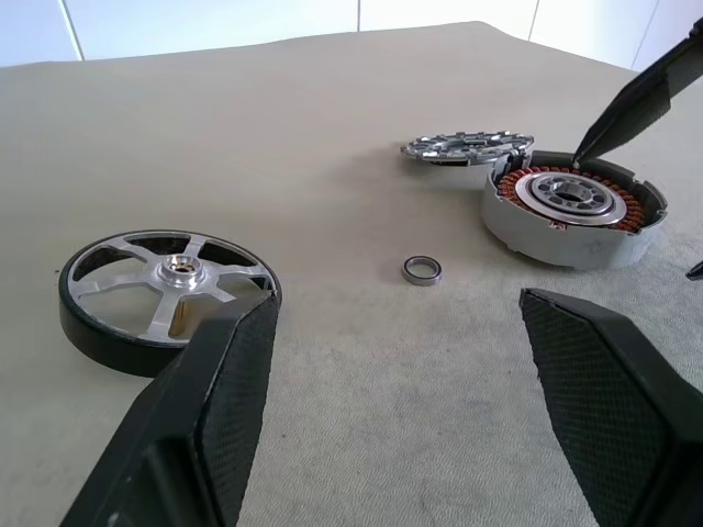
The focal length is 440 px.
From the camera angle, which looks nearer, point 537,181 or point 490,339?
point 490,339

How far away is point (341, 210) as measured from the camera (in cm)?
27.1

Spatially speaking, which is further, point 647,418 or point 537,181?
point 537,181

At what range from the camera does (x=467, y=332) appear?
19.6 cm

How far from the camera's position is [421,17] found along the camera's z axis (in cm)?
82.0

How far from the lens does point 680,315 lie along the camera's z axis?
20.5 cm

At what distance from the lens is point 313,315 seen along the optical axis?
0.660 feet

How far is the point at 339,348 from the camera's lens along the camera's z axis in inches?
7.34

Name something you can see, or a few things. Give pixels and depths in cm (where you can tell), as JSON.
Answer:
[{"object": "lid", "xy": [464, 148], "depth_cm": 31.1}, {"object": "small loose metal ring", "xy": [420, 269]}, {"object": "spoked rotor", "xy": [166, 288], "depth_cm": 17.2}]

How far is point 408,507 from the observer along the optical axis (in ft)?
0.444

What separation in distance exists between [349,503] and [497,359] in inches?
3.39

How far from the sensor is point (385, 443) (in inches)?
6.02

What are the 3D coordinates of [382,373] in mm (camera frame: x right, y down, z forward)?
(14, 44, 177)

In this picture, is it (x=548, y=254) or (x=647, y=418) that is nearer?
(x=647, y=418)

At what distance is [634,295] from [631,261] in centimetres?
2.3

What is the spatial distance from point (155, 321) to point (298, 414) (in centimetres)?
6.2

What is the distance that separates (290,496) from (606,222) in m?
0.206

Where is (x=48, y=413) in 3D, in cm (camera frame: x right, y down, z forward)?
(-10.8, 5.4, 15.5)
